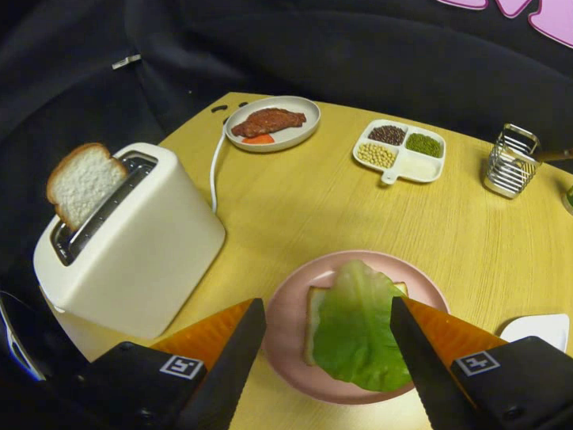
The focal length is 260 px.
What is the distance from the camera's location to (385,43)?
40.0 cm

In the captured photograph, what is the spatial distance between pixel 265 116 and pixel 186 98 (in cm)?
53.4

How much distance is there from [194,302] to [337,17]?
25.46 inches

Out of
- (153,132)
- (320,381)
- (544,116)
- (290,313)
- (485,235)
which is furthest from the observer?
(153,132)

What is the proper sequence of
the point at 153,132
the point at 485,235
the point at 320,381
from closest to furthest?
1. the point at 320,381
2. the point at 485,235
3. the point at 153,132

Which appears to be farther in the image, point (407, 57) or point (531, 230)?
point (407, 57)

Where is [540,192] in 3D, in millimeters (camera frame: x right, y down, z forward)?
(464, -40, 307)

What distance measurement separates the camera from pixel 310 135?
0.495 m

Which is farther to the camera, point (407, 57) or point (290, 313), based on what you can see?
point (407, 57)

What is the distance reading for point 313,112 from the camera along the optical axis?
1.719 feet

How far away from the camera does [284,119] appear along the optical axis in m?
0.514

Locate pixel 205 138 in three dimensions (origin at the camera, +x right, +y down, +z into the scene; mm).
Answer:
(-190, -192, 549)

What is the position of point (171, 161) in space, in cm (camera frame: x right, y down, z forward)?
(-11.6, -5.7, 23.5)

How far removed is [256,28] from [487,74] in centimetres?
56.7

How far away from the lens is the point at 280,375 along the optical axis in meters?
0.202

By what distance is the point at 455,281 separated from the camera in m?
0.262

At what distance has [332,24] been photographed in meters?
0.412

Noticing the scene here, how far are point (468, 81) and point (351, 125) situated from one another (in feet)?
0.949

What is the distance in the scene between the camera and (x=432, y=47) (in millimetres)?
354

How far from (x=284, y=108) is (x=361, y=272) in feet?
1.592

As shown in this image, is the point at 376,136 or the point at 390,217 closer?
the point at 390,217

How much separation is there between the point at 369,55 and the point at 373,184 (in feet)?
1.154

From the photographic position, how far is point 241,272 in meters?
0.322
